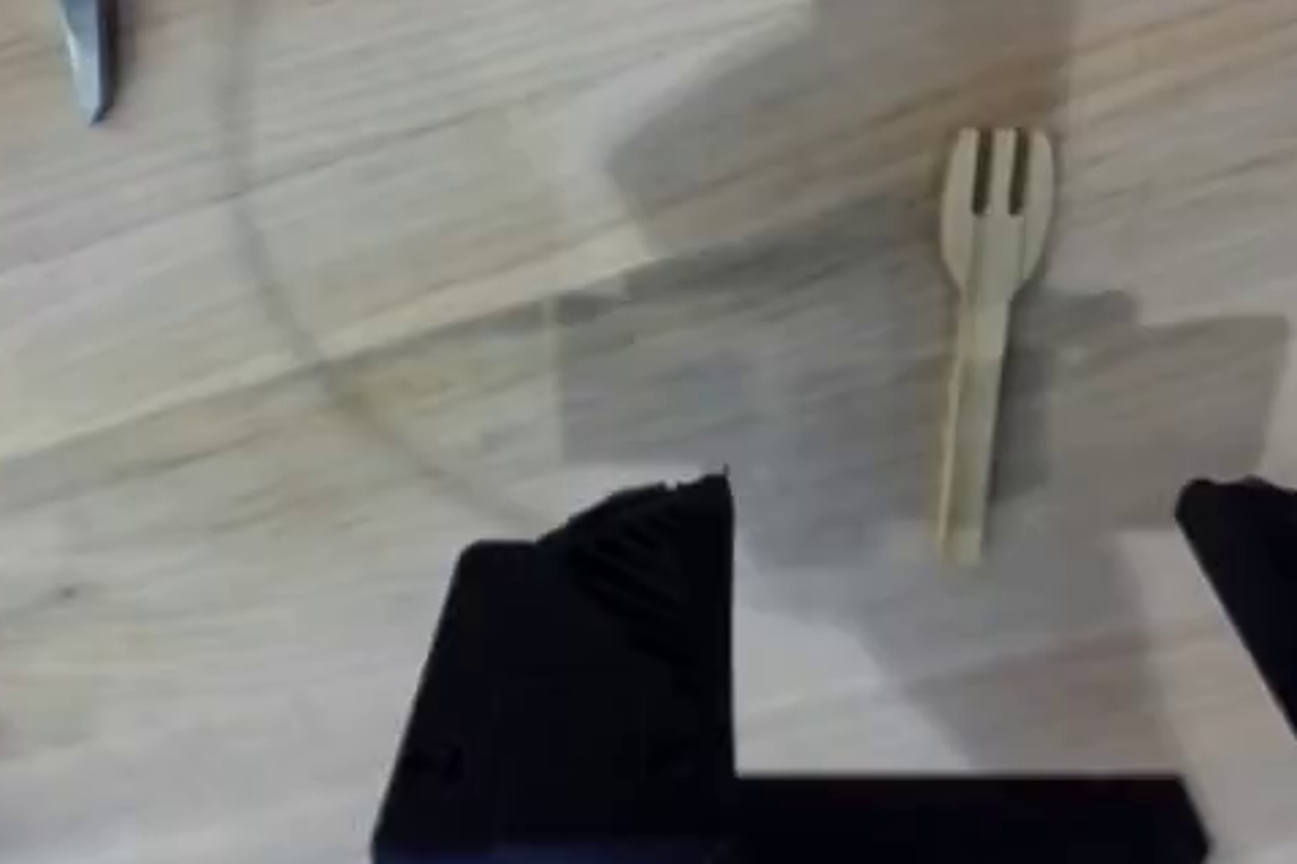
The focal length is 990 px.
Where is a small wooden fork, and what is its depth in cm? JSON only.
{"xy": [997, 201], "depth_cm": 23.5}
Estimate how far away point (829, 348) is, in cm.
25.2
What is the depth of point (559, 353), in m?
0.256
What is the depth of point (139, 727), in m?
0.307
